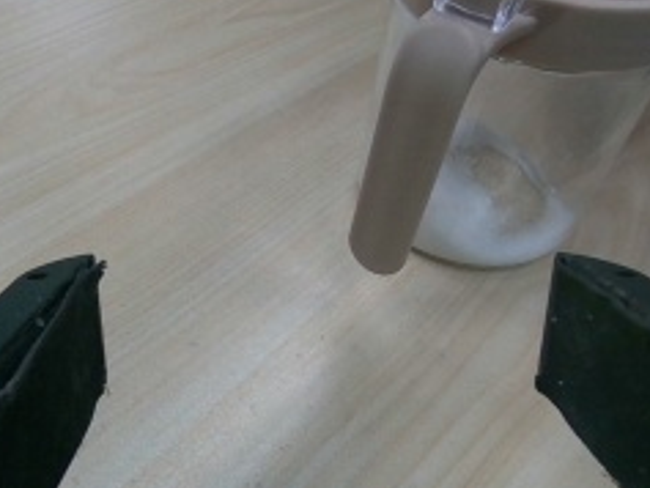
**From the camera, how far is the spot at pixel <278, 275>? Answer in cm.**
19

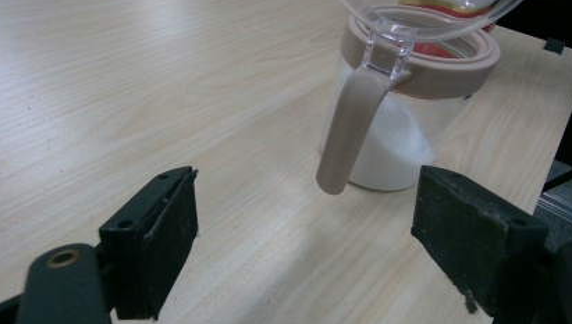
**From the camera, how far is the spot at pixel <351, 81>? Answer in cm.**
13

